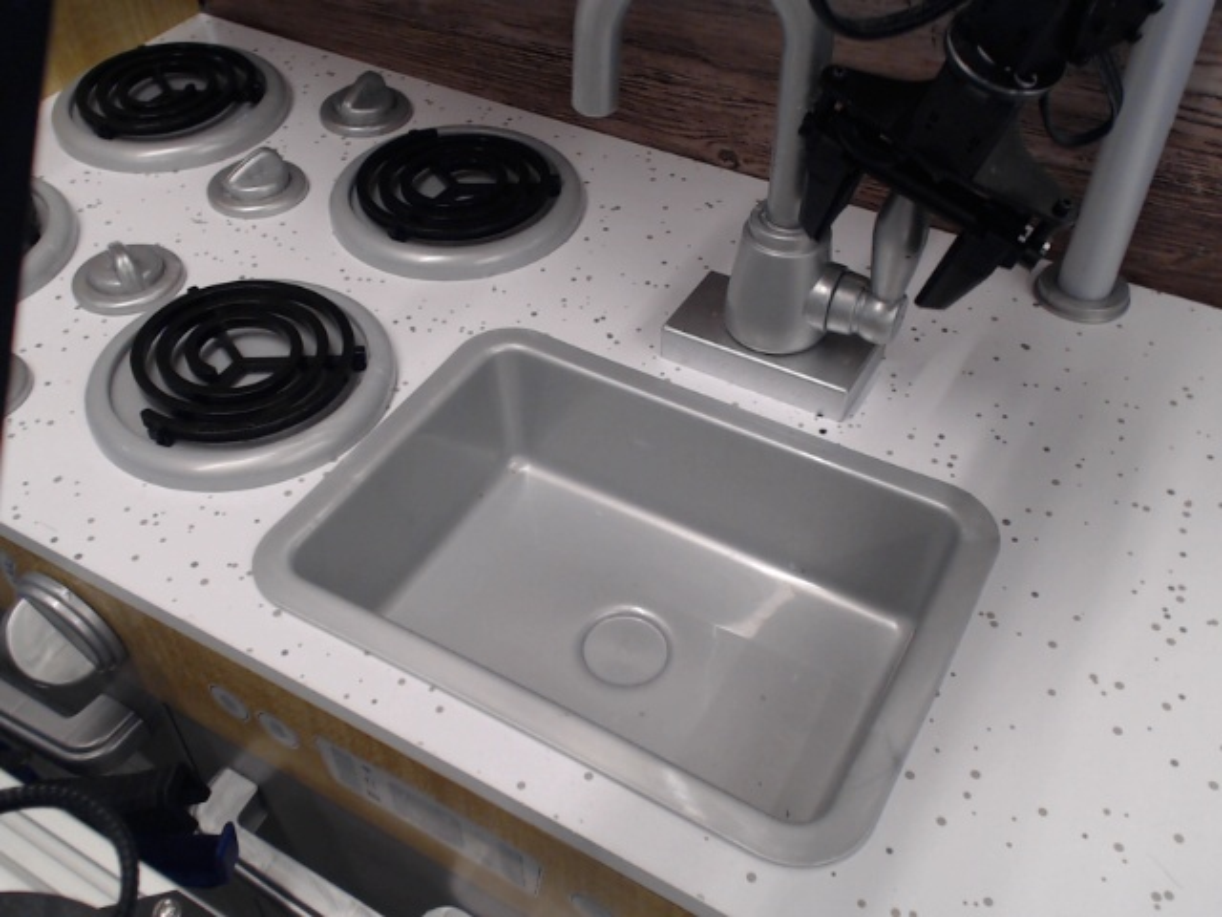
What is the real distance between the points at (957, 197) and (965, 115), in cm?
4.3
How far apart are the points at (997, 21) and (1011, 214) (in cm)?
7.8
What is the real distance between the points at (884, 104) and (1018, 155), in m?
0.05
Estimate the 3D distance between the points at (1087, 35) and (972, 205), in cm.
8.8
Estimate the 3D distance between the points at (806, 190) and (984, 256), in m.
0.07
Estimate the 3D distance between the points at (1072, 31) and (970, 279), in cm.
10.3
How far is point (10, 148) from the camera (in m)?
0.13
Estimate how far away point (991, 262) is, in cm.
42.1
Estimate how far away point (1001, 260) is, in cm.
41.9
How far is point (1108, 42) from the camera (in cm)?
35.9
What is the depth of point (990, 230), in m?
0.42
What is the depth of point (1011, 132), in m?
0.42
